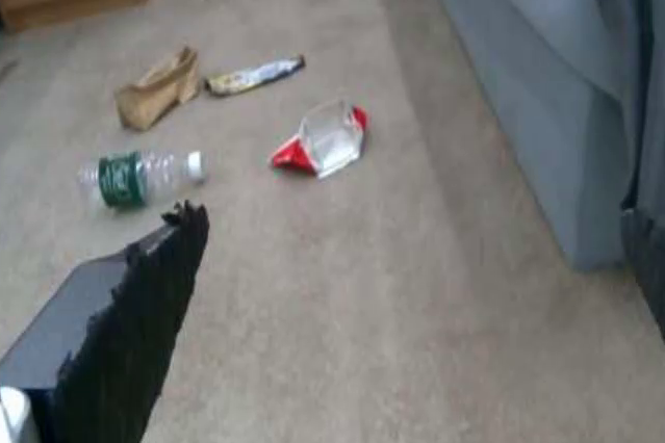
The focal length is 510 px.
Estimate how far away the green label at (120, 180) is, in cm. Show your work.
True size ≈ 5.5 cm
Edge pixels: (99, 182), (138, 179)
Size in pixels = sqrt((138 - 99)^2 + (182 - 179)^2) = 39 px
Depth = focal length * true size / size in pixels = 510 * 5.5 / 39 = 71.9 cm
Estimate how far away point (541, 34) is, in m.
0.518
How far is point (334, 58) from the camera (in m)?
1.039
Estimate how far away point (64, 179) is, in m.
0.883
